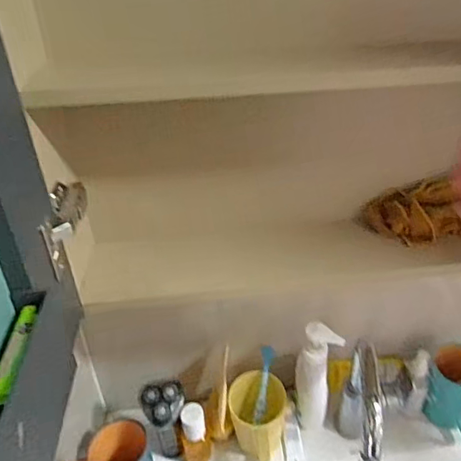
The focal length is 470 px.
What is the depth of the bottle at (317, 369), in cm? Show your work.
Edge pixels: (329, 327), (302, 427)
Real size ≈ 15.6 cm
Apparent size = √((329 - 302)² + (427 - 327)²) = 104 px
Depth = focal length · real size / apparent size = 470 · 15.6 / 104 = 70.5 cm
